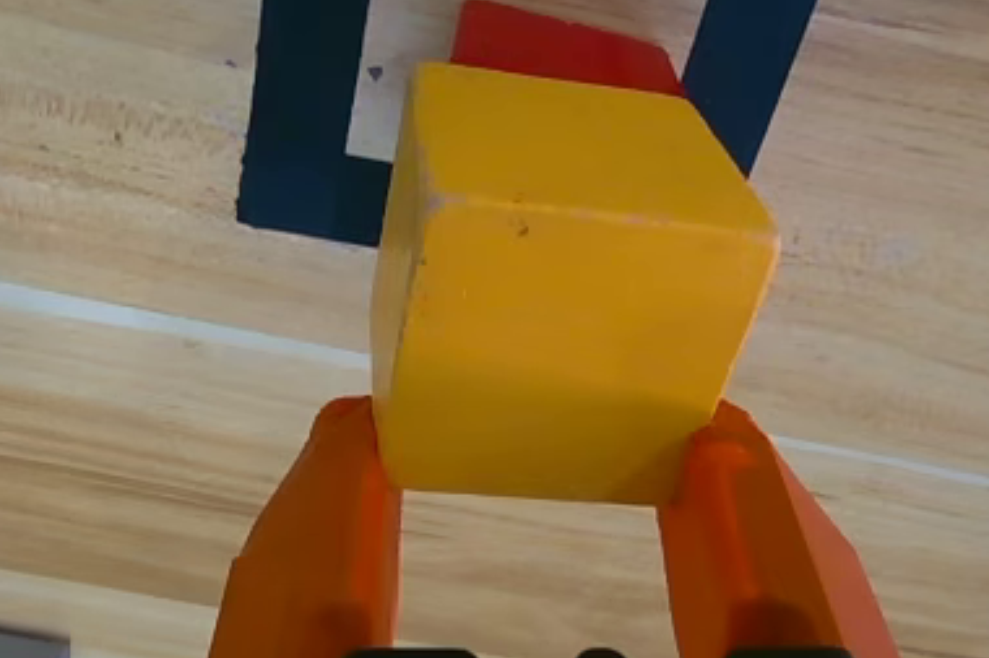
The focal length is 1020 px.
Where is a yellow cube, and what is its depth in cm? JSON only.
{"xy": [576, 258], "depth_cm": 10.5}
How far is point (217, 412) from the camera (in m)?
0.24
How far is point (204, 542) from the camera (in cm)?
26.9
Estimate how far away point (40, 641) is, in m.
0.29
